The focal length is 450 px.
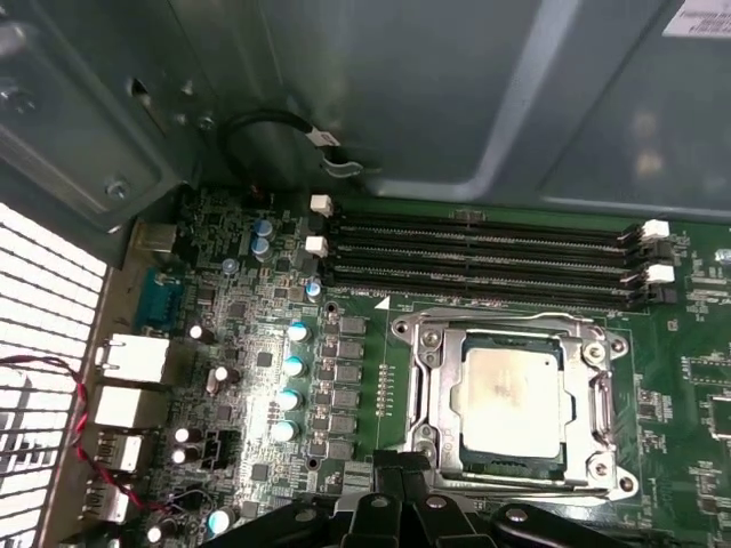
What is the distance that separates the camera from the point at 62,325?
0.499ft

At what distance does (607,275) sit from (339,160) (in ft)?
0.430

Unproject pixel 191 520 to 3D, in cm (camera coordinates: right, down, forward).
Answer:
(-7.0, 9.7, 18.1)

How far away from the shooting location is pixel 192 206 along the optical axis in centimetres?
22.2

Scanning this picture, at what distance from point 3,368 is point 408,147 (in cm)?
15.9

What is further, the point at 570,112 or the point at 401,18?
the point at 570,112

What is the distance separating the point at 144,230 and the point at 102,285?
31 millimetres

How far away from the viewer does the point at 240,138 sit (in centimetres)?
18.1

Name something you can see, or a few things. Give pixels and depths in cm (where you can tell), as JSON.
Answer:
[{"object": "grey case wall", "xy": [457, 103], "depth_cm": 16.0}, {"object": "cpu cover", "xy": [433, 381], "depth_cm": 18.8}, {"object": "thin wire lever", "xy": [491, 319]}]

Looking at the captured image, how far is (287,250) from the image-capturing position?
0.214 m

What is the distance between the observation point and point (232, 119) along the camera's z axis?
0.167 m

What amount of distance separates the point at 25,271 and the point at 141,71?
7.0 centimetres

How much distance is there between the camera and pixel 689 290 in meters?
0.203

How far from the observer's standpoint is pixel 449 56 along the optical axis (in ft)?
0.460

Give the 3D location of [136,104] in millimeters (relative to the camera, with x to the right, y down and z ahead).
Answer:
(-71, -54, 138)

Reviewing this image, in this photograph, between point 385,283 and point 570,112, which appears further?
point 385,283

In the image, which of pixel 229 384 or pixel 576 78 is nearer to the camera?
pixel 576 78

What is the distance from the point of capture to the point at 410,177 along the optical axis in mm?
212
